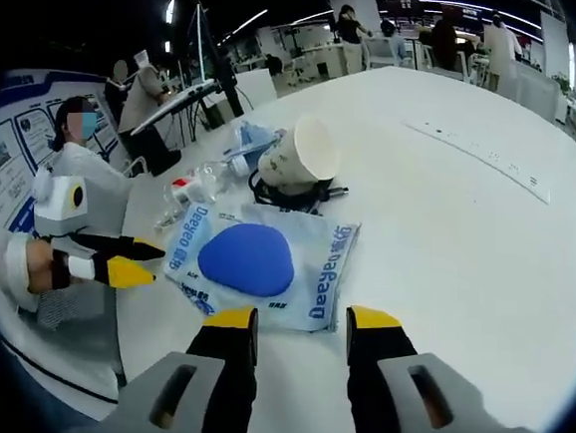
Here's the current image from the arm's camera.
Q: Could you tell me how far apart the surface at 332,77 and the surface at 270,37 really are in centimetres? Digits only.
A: 205.9
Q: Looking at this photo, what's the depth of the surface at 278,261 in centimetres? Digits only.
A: 18.6
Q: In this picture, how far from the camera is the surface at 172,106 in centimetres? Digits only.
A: 43.8
